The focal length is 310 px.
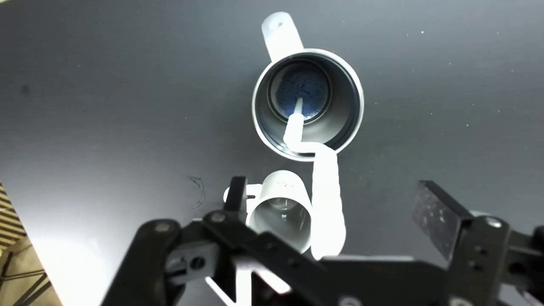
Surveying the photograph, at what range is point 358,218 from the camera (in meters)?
0.501

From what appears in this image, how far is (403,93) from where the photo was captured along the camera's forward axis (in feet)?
1.474

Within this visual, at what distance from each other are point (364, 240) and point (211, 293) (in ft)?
0.933

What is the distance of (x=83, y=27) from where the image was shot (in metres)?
0.453

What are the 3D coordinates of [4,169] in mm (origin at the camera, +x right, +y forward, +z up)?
(-444, 515, -25)

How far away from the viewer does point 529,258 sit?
0.364 feet

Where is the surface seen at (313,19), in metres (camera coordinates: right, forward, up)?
(0.056, 0.432, 0.187)

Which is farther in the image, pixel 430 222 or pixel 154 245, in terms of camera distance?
pixel 430 222

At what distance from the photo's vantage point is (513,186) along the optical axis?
0.476 metres

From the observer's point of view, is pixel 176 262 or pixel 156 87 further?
pixel 156 87

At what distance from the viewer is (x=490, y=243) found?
0.318 ft

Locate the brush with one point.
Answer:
(326, 191)

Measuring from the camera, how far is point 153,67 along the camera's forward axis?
461 millimetres

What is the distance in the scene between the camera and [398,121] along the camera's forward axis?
460 mm

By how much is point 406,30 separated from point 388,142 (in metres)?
0.157

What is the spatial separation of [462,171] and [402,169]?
0.295 ft

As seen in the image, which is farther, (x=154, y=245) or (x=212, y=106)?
(x=212, y=106)

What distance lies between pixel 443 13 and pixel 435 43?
3.9cm
